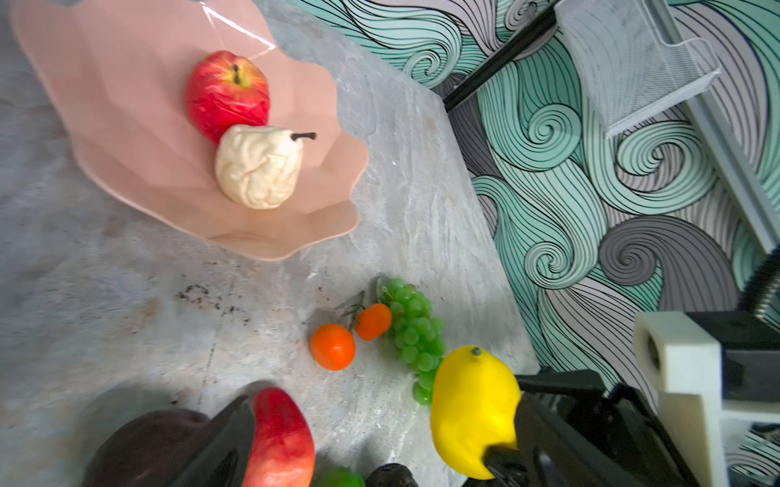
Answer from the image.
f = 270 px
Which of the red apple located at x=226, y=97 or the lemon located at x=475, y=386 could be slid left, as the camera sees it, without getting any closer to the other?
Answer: The red apple.
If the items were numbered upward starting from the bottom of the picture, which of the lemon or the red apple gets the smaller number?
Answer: The lemon.
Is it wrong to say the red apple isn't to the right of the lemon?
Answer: No.
